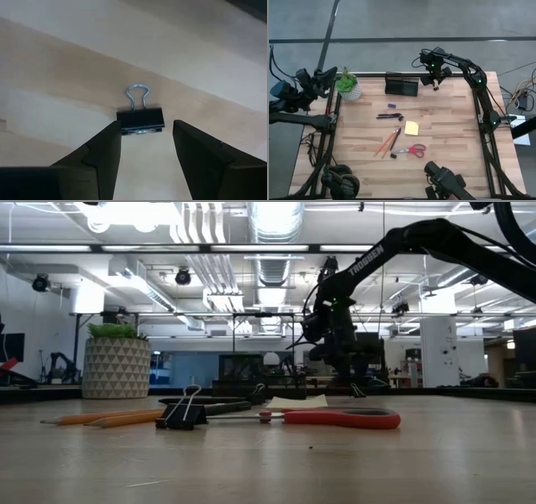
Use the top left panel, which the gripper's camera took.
The range from the camera to the small black binder clip located at column 140, row 120 is 128 millimeters.
The lateral move that lines the hand up with the small black binder clip located at column 140, row 120 is 7 millimeters to the left.
